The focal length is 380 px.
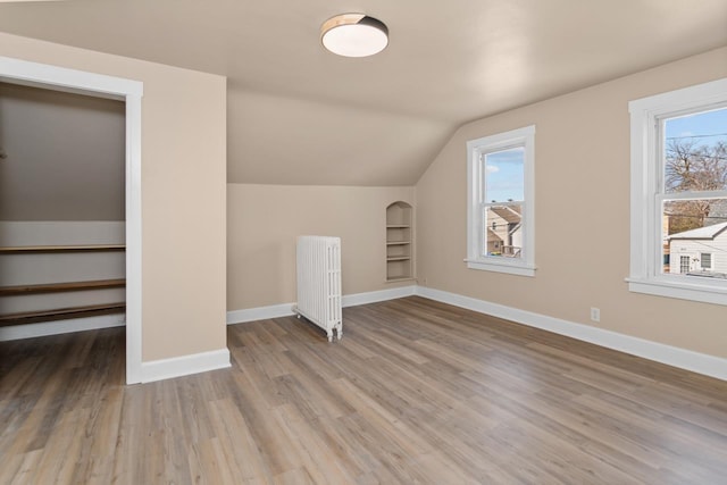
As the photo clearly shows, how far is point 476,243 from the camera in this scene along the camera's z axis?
479 cm

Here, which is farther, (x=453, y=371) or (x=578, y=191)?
(x=578, y=191)

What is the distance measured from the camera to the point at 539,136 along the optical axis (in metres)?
3.98

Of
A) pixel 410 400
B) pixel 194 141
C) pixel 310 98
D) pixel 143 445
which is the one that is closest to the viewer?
pixel 143 445

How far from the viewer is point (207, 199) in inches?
119

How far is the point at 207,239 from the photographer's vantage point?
303 centimetres

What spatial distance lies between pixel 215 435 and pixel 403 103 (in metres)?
3.32

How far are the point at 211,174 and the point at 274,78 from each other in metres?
0.95

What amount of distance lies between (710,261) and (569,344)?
127cm

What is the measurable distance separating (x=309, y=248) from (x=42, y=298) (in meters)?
2.87

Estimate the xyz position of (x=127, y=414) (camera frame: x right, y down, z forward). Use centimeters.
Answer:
(-147, 107, 234)

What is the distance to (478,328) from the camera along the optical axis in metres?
4.06

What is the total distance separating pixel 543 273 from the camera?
4.00 metres

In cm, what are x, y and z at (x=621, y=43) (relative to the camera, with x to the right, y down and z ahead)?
(181, -139, 262)

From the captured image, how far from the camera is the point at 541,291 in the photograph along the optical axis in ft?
13.2

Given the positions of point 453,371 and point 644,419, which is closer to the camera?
point 644,419

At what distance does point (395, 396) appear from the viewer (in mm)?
2555

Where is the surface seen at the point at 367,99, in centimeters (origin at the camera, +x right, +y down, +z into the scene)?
(4, -141, 370)

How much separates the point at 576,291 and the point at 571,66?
2060 millimetres

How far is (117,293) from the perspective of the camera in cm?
438

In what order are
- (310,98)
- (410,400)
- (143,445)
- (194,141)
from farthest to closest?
(310,98)
(194,141)
(410,400)
(143,445)

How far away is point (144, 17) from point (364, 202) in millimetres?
3594

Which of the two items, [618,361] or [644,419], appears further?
[618,361]
